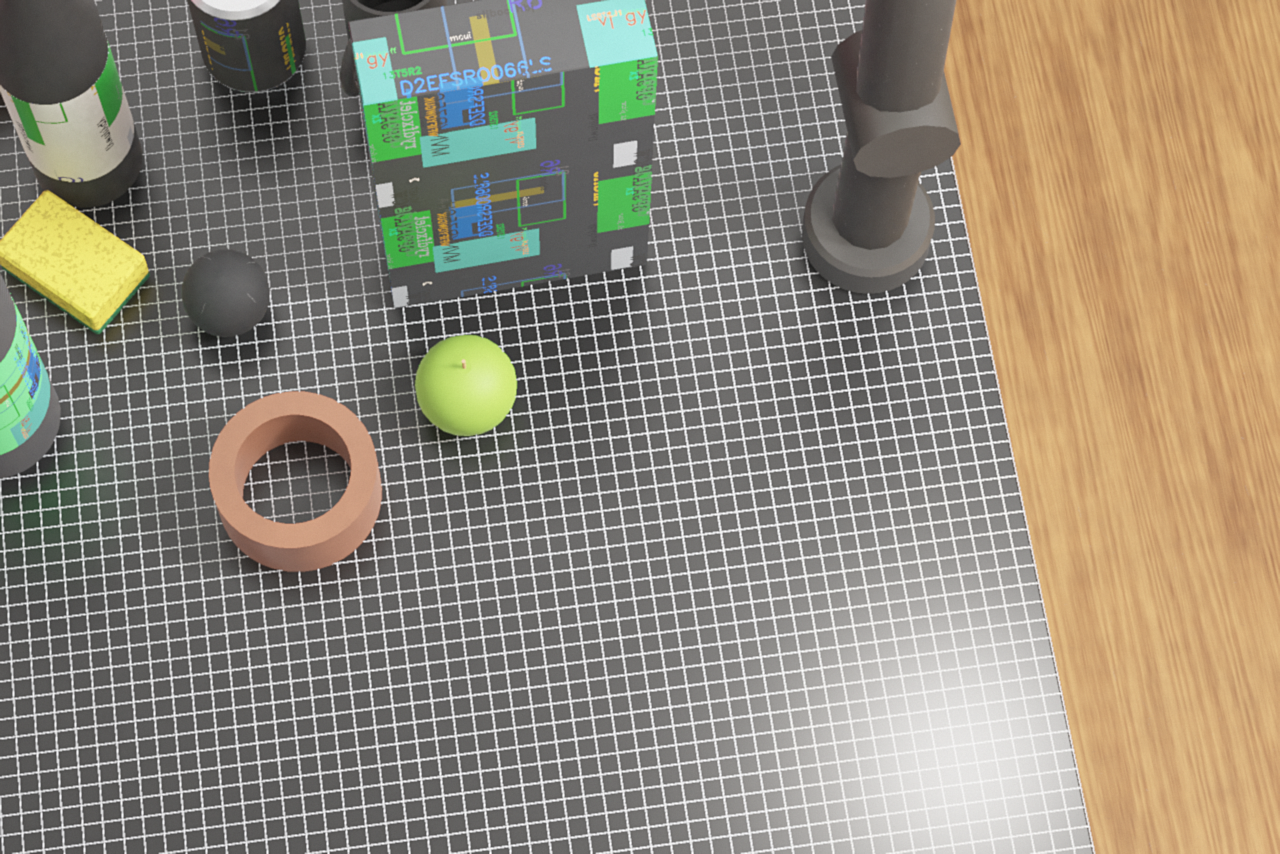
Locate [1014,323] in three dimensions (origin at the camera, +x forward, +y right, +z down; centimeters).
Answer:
(285.8, 38.5, -10.6)

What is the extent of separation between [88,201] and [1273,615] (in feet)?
4.425

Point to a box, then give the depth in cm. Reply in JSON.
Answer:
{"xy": [508, 141], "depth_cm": 170.6}

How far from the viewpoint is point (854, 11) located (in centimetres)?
199.3

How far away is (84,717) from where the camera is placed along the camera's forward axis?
1.792 m

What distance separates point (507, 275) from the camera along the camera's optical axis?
188.7cm

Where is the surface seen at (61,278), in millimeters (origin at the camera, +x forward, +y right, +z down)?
(1871, -389, -100)

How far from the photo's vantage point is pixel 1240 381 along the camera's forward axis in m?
2.839

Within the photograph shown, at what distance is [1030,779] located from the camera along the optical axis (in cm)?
178.9

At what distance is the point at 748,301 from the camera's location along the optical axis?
1908mm

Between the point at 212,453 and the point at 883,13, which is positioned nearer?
the point at 883,13

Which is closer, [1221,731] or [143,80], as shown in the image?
[143,80]

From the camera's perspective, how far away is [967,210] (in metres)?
2.904

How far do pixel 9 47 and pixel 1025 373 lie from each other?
4.478 ft

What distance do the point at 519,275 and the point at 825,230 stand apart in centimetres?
21.0

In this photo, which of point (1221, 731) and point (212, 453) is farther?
point (1221, 731)

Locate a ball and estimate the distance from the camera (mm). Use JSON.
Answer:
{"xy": [225, 292], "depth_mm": 1842}

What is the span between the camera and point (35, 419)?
1.810 metres

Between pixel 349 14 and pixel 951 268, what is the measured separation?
44.8 cm
